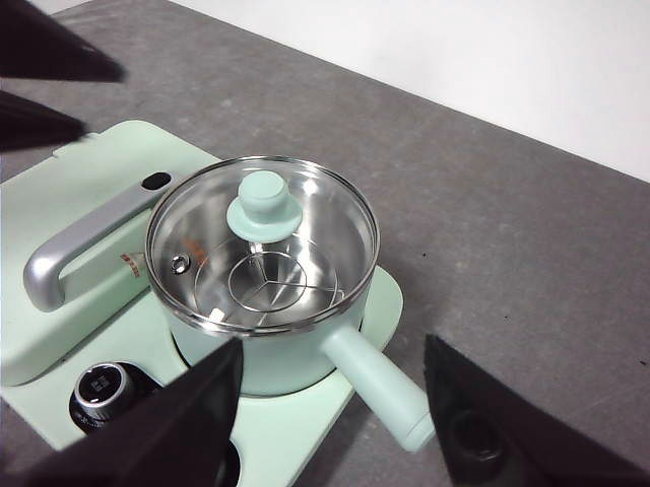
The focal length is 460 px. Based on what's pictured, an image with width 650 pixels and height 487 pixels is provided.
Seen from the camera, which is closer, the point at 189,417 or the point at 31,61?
the point at 189,417

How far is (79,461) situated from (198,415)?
0.95 inches

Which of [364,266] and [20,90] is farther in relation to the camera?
[20,90]

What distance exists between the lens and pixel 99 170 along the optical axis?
427 mm

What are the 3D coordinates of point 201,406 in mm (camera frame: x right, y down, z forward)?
(-26, 33, 91)

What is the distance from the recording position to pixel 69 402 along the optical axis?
1.035 ft

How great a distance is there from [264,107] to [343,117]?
0.118m

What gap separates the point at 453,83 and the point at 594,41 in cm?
19.0

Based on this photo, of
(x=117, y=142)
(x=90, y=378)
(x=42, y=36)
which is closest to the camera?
(x=42, y=36)

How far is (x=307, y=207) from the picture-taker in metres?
0.370

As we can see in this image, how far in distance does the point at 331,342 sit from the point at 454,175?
0.379 meters

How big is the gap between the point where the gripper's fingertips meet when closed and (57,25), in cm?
16.1

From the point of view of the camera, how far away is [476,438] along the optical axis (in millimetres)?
88

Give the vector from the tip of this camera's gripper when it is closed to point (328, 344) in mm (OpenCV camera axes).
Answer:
(-4, 37, 172)

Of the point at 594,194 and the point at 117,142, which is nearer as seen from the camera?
the point at 117,142

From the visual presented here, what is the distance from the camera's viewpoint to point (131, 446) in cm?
7.3

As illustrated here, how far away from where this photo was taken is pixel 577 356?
1.417ft

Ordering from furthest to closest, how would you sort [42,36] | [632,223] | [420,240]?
[632,223]
[420,240]
[42,36]

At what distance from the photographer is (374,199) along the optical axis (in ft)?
1.840

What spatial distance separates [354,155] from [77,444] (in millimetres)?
567

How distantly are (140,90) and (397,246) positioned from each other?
457 mm

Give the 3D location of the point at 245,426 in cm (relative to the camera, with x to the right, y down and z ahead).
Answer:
(-6.0, 12.7, 31.5)

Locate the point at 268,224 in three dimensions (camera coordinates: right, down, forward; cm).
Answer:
(-4.1, -1.1, 29.2)

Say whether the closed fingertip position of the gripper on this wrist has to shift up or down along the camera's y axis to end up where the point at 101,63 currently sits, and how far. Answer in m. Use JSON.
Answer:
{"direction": "up", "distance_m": 0.101}

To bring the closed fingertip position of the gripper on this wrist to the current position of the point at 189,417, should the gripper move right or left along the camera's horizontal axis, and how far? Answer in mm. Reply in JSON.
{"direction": "left", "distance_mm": 28}

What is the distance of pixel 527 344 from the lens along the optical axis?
1.435 feet

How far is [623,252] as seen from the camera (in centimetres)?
52.7
